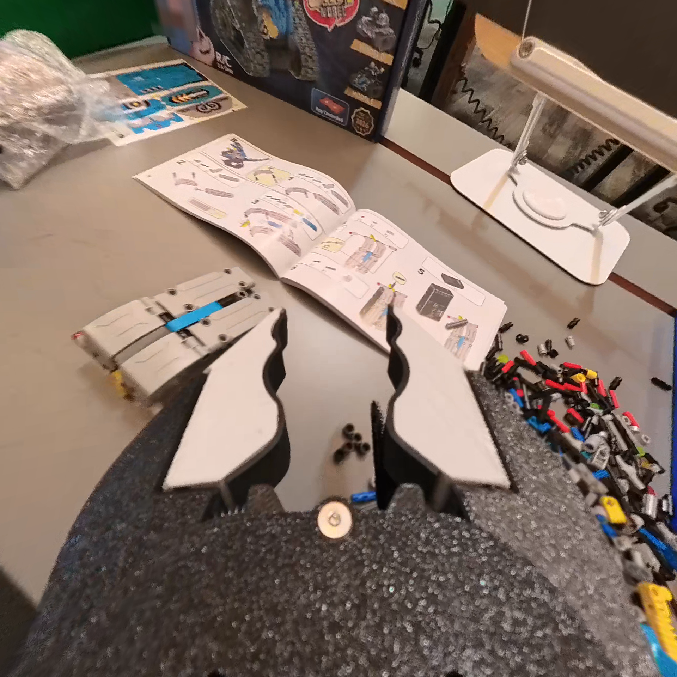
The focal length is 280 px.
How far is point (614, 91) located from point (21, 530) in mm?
485

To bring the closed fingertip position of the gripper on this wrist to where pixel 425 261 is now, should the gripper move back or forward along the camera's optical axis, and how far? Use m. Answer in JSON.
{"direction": "forward", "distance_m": 0.133}

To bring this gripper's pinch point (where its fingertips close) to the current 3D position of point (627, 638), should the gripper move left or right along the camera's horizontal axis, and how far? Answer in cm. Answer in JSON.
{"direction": "right", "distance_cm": 4.3}

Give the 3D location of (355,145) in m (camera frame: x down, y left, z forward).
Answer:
(-0.253, -0.022, 0.372)

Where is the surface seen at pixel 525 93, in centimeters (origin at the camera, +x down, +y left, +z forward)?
(-217.8, -166.1, 252.2)

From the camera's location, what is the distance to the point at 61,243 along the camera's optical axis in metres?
0.227

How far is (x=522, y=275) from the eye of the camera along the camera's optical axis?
314mm

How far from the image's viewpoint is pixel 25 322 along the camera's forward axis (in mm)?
194

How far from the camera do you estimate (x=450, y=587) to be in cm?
4.3

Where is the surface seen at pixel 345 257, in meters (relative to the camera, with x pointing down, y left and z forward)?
(-0.073, -0.007, 0.258)

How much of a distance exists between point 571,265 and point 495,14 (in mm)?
256

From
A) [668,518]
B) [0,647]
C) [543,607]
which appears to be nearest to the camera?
[543,607]

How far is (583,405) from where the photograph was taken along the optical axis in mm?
241

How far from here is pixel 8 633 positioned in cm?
12.3

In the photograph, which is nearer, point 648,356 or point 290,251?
point 290,251

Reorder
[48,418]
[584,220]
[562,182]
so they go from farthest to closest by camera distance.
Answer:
[562,182] → [584,220] → [48,418]

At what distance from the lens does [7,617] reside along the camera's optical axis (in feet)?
0.414

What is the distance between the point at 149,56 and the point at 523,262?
21.51 inches

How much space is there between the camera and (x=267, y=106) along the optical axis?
37.5 cm

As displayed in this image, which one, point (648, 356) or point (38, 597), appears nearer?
point (38, 597)

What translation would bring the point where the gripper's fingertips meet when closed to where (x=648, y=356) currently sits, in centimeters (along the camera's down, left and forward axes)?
(3.4, -31.8, 13.9)

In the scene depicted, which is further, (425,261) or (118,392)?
(425,261)

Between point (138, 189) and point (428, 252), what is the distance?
0.288 m

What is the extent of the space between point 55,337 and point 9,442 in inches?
2.66

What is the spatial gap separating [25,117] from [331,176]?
267 mm

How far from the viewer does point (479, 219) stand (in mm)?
348

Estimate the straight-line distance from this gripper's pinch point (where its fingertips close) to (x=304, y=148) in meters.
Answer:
0.296
